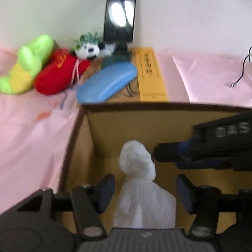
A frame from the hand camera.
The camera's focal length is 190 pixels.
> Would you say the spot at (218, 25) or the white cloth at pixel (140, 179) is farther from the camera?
I think the spot at (218, 25).
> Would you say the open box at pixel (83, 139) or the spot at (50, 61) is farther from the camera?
I think the spot at (50, 61).
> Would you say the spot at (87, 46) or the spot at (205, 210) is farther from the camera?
I think the spot at (87, 46).
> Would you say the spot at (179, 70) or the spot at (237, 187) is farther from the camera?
I think the spot at (179, 70).
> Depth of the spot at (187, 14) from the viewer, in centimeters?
About 42 centimeters from the camera.
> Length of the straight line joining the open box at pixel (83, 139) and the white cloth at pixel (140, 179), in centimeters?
Roughly 8 centimeters.
